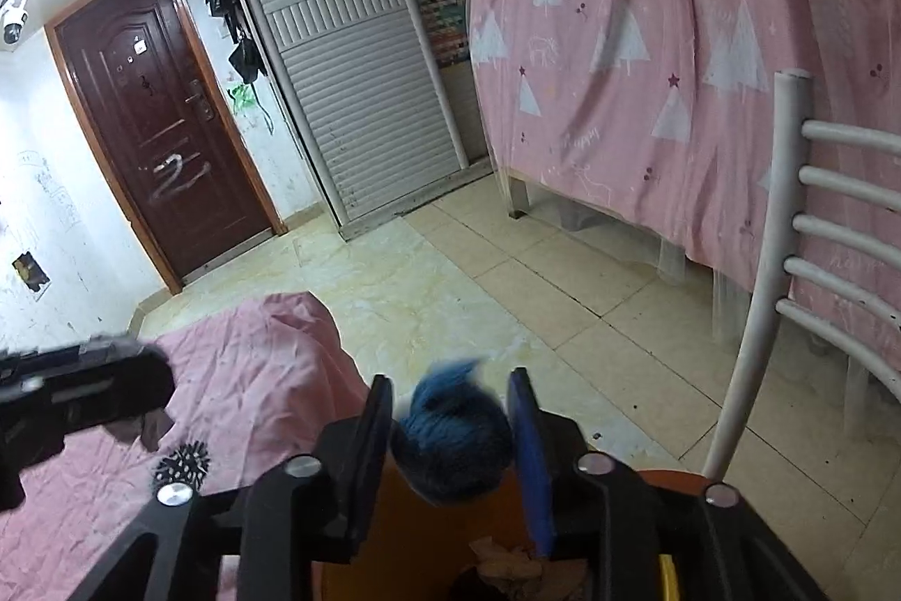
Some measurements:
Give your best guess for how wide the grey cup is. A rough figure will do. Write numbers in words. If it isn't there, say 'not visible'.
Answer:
not visible
